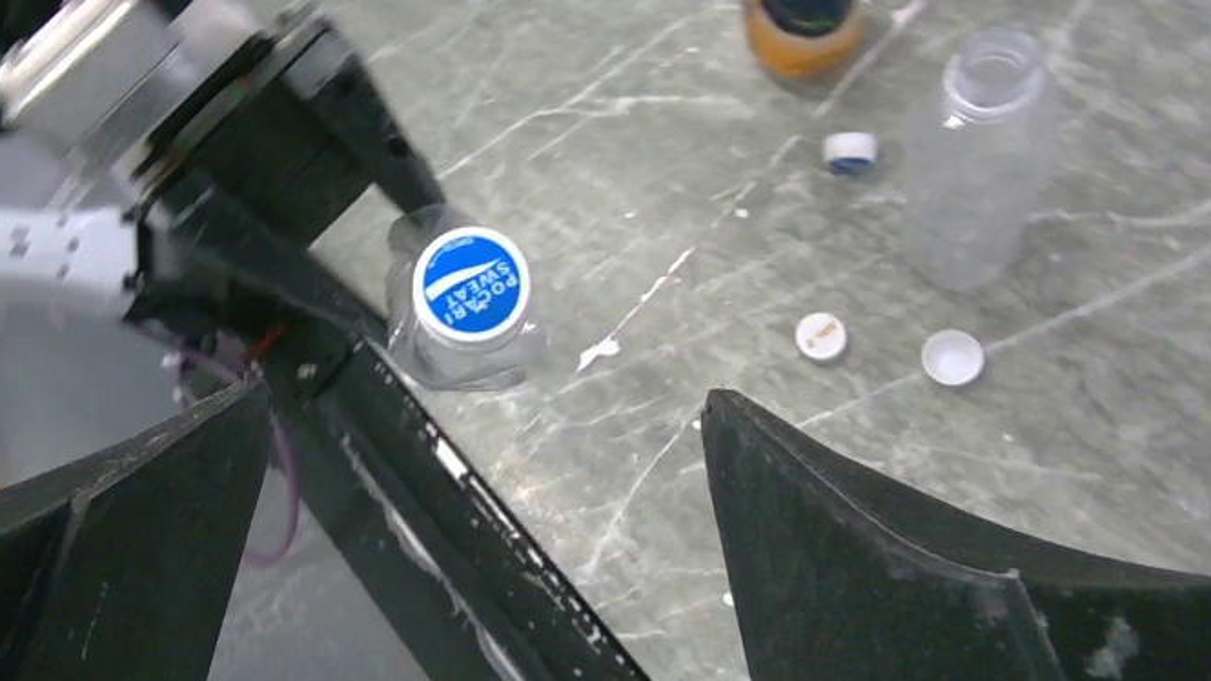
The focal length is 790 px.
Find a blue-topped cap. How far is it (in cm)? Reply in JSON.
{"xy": [468, 270], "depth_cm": 19.6}
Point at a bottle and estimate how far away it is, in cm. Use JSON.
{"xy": [978, 133], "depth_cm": 31.0}
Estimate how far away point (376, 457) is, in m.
0.595
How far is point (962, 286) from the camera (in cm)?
45.1
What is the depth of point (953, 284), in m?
0.448
